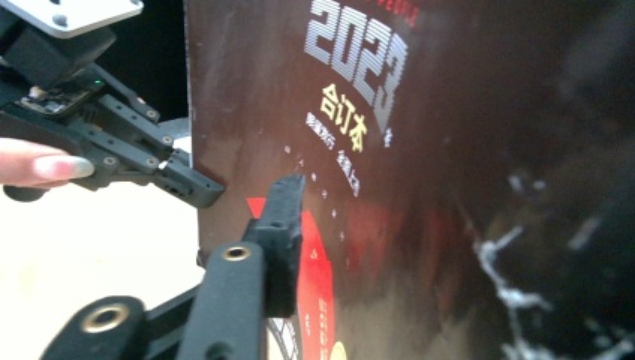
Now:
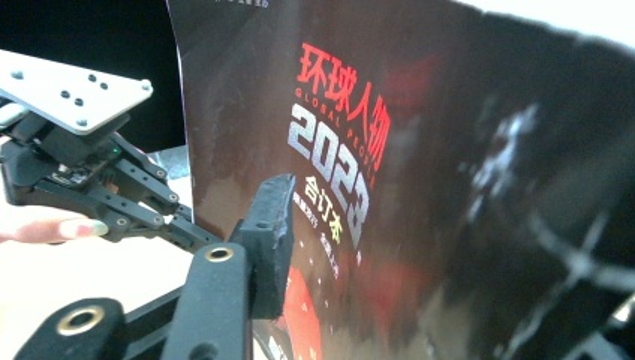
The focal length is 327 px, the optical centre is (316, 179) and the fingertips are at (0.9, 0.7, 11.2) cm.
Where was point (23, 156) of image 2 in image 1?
out of view
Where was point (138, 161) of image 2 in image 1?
[125, 97]
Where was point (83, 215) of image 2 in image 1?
[62, 151]
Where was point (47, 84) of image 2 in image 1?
out of view
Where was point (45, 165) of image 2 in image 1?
[11, 89]
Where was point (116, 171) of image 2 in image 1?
[99, 108]
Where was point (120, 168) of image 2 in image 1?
[104, 104]
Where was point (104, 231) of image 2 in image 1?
[88, 172]
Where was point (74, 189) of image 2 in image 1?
[50, 119]
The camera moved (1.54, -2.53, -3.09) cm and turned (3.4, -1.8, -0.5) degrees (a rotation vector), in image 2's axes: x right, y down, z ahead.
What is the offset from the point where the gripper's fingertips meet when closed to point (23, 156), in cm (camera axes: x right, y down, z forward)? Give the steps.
Same point in image 1: out of view, so can't triangulate
Depth ≈ 18.4 cm
Right of the camera ≈ -16.7 cm
Down from the camera ≈ -1.3 cm
From the fingertips = (right, down, depth) − fingertips = (-16.7, -1.3, 18.4) − (0.9, 0.7, 11.2) = (-17.6, -2.0, 7.2) cm
Between the fingers? no
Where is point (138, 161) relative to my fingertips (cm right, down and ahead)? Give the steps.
Same point in image 1: (125, 97)
Lens distortion: small
Corrected for the turn = (125, 97) rotated by (-3.4, 1.8, 0.5) degrees = (141, 117)
Shift in y = 117 − 161 = -44 px
Pixels from centre = 117 − 179 = -62 px
Depth = (focal length × move down − pixels from centre × move ahead) / shift = (327 × (-2.53) − (-62) × (-3.09)) / (-44) = (-827.31 − 191.58) / (-44) = -1018.89 / (-44) = 23.2 cm
Right of the camera ≈ -12.8 cm
Down from the camera ≈ -1.3 cm
From the fingertips = (right, down, depth) − fingertips = (-12.8, -1.3, 23.2) − (0.9, 0.7, 11.2) = (-13.7, -2.0, 12.0) cm
Between the fingers? no
